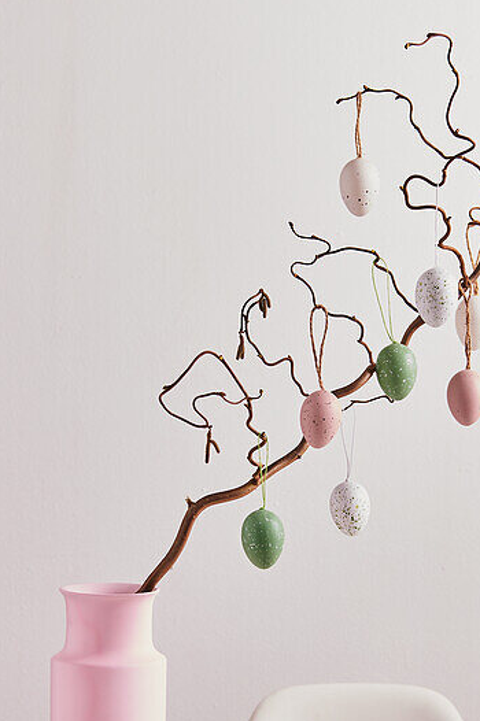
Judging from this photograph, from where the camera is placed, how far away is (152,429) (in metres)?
2.03

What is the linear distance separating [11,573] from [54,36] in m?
0.80

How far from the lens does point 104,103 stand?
208 centimetres

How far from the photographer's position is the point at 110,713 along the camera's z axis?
126cm

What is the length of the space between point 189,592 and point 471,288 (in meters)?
0.75

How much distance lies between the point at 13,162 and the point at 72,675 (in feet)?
3.30

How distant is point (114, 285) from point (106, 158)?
0.19 metres

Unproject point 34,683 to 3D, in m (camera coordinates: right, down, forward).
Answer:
(-0.30, 0.47, 1.99)

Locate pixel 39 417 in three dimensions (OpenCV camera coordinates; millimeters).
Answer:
(-297, 85, 2034)

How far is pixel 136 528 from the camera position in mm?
2022

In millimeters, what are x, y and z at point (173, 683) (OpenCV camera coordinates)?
(-98, 476, 1993)

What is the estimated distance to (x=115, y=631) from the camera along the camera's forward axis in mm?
1293

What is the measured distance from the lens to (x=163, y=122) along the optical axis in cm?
208

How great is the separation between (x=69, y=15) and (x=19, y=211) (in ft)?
0.99

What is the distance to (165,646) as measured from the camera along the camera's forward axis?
6.59 feet

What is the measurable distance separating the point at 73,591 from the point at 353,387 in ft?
1.23

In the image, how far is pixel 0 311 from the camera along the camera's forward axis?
2.05 metres

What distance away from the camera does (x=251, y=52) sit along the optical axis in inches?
82.6
